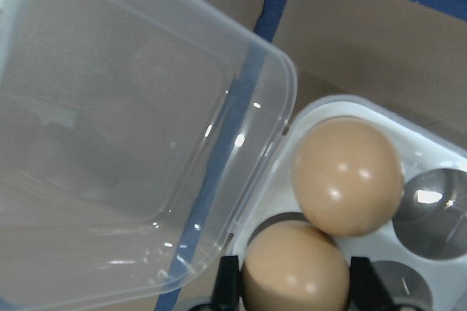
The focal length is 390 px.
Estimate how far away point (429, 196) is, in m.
0.18
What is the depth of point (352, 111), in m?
0.16
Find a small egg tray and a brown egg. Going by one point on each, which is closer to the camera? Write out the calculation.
Small egg tray: at (442, 286), depth ≈ 16.7 cm
Brown egg: at (296, 269), depth ≈ 13.6 cm
Comparison: 13.6 < 16.7
Closer: brown egg
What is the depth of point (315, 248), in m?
0.14
